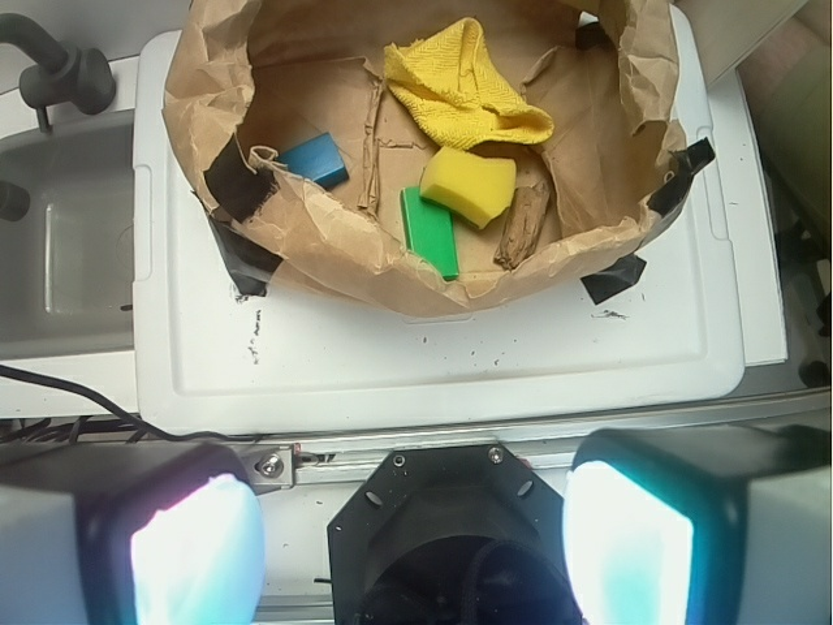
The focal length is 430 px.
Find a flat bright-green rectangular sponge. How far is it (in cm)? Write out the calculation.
Location: (430, 231)
Edge pixels: (406, 237), (454, 230)
Apparent span = √((454 − 406)² + (237 − 230)²) = 49 px
Actual span ≈ 3.0 cm
Depth = focal length × actual span / apparent span = 430 × 3.0 / 49 = 26.3 cm
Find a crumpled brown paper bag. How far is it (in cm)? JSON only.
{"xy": [326, 249], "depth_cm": 16.8}
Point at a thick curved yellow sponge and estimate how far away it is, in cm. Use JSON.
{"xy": [469, 181], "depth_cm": 25.1}
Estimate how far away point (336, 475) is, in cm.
27.6
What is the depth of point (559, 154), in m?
0.284
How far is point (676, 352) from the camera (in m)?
0.273
